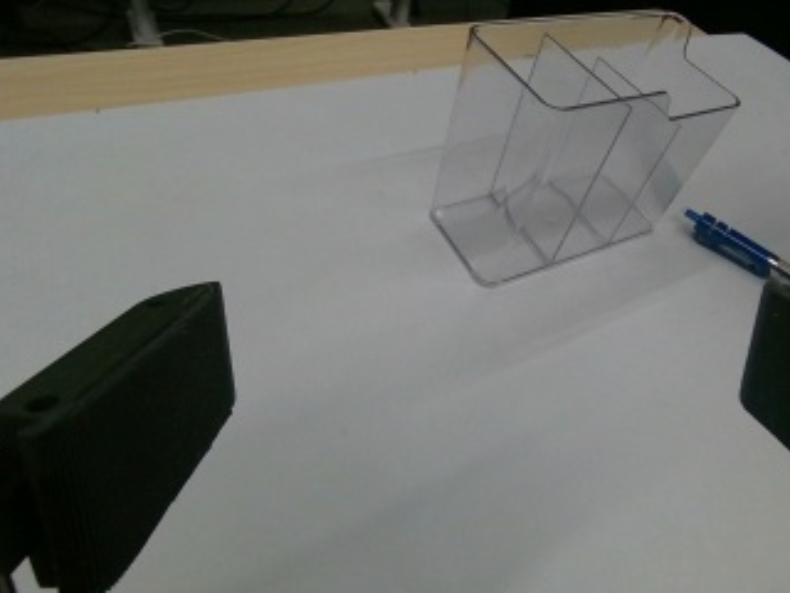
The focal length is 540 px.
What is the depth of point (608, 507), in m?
0.209
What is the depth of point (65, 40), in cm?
140.9
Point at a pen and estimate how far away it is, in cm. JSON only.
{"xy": [744, 250], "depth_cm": 30.9}
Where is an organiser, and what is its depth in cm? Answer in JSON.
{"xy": [576, 149], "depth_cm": 21.0}
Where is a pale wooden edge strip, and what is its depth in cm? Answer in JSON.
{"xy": [176, 67], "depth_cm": 36.6}
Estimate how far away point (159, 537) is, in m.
0.173
